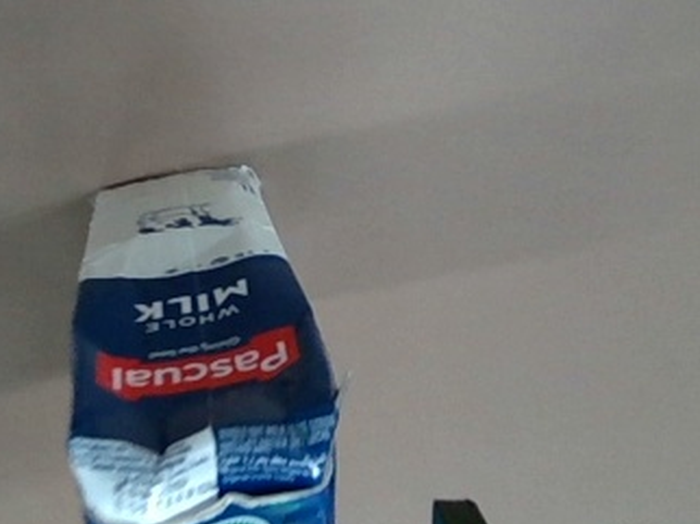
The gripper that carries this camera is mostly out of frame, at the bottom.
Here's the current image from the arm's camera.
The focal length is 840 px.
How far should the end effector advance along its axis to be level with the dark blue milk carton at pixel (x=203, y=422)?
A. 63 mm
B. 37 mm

B

